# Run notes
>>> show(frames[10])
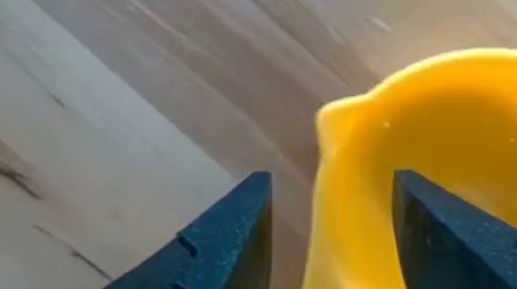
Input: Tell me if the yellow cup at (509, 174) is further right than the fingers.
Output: Yes.
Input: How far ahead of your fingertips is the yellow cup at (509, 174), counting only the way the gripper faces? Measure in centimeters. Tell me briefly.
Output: Around 2.9 cm forward.
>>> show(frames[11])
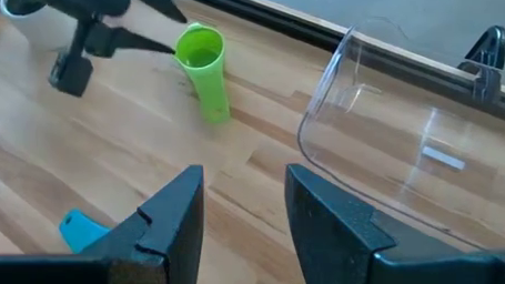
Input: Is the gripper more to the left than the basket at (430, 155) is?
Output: Yes.
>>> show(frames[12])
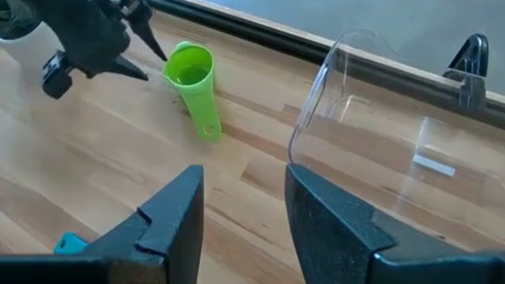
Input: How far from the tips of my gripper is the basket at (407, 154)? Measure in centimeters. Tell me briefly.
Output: The gap is 35.5 cm.
